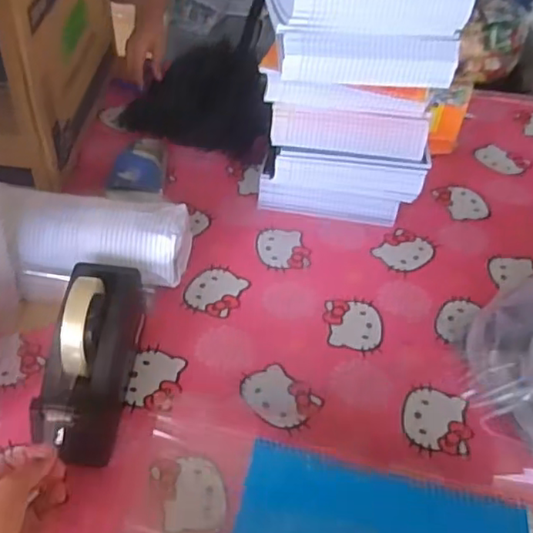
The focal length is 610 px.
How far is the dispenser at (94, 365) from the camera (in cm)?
64.5
